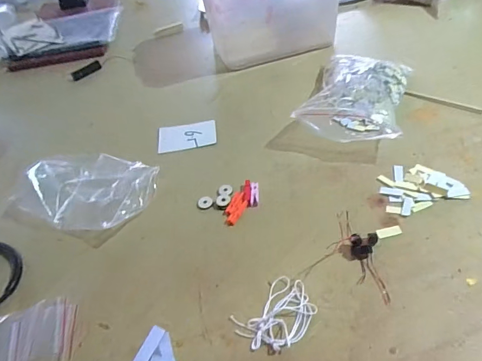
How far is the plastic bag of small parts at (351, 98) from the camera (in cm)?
58.0
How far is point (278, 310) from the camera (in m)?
0.373
